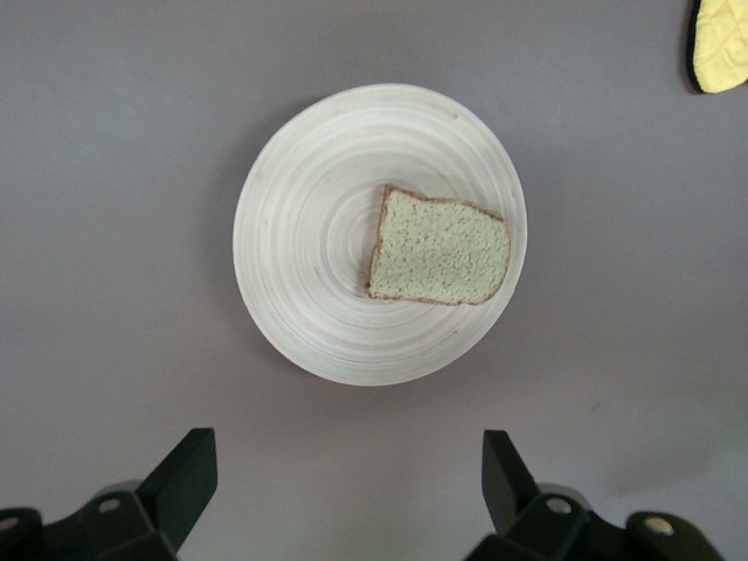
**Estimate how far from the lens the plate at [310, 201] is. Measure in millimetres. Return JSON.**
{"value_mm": 441}

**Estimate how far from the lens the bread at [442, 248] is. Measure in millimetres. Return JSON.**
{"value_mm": 471}

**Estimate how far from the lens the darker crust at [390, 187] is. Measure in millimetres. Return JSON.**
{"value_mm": 449}

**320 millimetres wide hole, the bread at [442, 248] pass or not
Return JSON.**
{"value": true}

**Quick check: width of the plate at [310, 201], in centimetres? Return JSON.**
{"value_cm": 29.8}

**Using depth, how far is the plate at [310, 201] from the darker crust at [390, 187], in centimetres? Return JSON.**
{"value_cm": 8.1}

